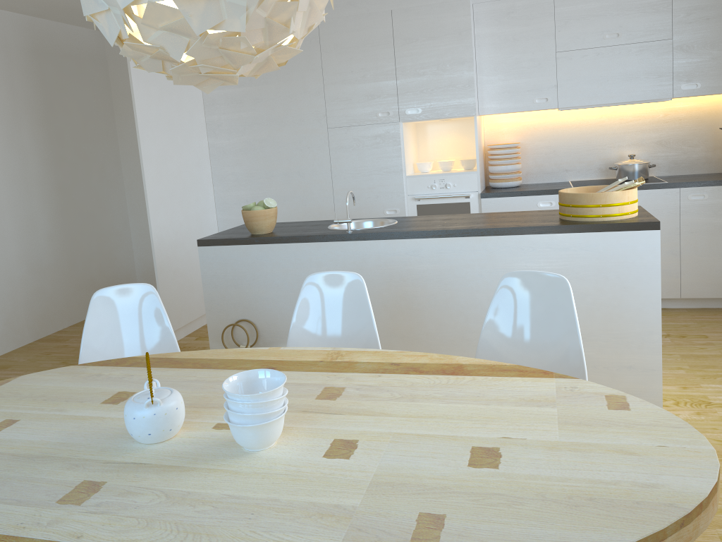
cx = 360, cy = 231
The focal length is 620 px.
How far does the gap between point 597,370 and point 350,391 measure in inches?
69.0

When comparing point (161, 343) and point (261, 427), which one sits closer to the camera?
point (261, 427)

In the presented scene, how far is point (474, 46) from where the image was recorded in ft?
15.9

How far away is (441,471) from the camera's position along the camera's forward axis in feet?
4.30

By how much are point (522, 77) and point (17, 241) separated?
13.9ft

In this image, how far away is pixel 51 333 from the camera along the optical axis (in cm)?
539

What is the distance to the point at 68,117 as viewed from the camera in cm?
570

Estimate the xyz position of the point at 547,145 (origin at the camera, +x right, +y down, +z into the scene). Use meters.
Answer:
(1.56, -0.72, 5.21)

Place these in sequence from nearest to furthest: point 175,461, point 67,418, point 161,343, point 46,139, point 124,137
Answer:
point 175,461 < point 67,418 < point 161,343 < point 46,139 < point 124,137

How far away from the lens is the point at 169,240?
480 cm

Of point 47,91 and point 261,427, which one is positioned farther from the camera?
point 47,91

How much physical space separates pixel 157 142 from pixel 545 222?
2983 mm

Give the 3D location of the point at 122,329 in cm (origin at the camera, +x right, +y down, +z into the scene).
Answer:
(-102, 42, 267)

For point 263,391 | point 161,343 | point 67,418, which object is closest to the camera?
point 263,391

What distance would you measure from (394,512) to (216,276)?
2.53 m

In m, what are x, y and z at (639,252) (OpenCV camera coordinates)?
(1.29, 0.10, 2.91)

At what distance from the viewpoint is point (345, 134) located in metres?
5.06

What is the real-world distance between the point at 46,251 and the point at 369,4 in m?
3.42

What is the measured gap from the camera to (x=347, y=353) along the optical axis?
2.09 meters

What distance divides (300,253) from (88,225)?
337 centimetres

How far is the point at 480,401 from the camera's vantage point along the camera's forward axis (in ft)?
5.37

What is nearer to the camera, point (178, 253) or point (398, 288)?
point (398, 288)

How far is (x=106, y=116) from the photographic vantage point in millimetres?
6197
